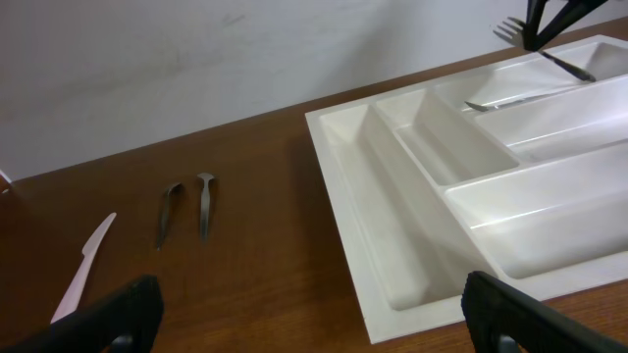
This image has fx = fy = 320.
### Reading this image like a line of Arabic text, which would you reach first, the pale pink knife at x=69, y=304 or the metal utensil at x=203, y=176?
the metal utensil

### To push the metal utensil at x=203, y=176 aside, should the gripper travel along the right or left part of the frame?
left

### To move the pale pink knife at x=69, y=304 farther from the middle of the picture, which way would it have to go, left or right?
left

